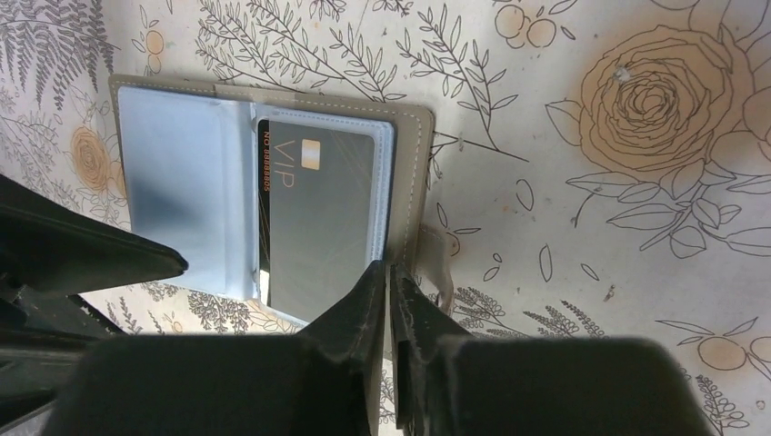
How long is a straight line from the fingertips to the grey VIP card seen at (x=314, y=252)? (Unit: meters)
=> 0.033
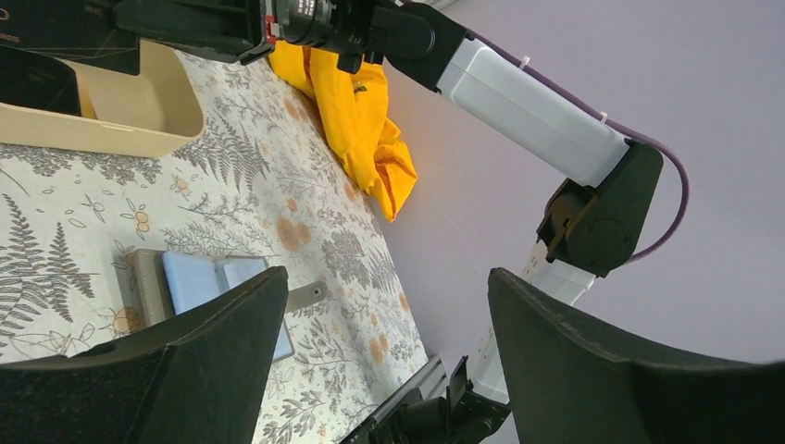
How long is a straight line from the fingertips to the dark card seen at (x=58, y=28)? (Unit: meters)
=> 0.241
